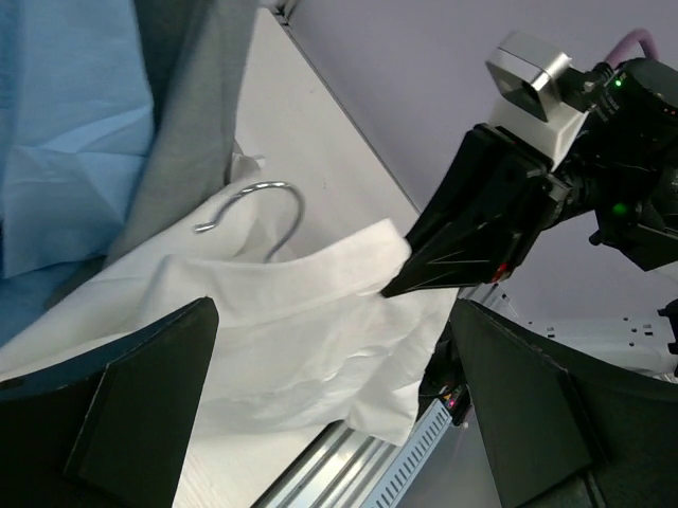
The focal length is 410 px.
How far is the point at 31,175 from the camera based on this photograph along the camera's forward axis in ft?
0.774

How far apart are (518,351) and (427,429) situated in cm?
58.4

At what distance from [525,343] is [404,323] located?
22.6 cm

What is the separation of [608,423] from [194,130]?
0.298 m

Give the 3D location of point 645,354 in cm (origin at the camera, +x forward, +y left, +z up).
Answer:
(46.7, -34.9, -11.0)

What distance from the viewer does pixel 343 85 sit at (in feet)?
3.045

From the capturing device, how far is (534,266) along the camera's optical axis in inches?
32.54

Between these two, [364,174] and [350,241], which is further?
[364,174]

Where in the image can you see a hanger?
[298, 203]

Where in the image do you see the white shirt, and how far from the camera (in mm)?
[275, 328], 259 mm

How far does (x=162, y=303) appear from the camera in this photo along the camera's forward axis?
0.727 ft

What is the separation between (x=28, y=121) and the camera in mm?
208

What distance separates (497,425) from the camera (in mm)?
112

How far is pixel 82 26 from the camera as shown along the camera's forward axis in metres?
0.196

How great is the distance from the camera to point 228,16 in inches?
9.69

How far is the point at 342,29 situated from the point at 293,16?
13.9cm

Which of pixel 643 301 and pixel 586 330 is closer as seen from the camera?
pixel 586 330

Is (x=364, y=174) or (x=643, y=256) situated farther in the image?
(x=364, y=174)

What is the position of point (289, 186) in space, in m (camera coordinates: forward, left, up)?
(0.653, 0.080, 0.112)
